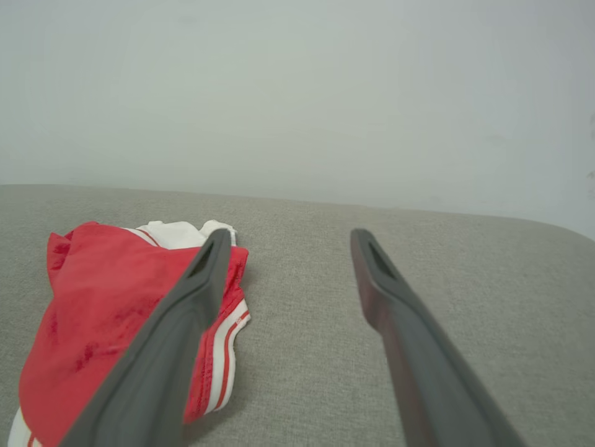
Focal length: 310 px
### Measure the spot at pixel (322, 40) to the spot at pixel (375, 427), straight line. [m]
0.519 metres

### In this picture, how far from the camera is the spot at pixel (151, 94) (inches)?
22.5 inches

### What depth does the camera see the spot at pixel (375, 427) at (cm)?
20.6 centimetres

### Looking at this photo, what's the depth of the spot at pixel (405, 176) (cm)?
58.9 centimetres

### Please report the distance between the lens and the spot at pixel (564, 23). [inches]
17.1 inches

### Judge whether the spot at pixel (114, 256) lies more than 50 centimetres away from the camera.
No

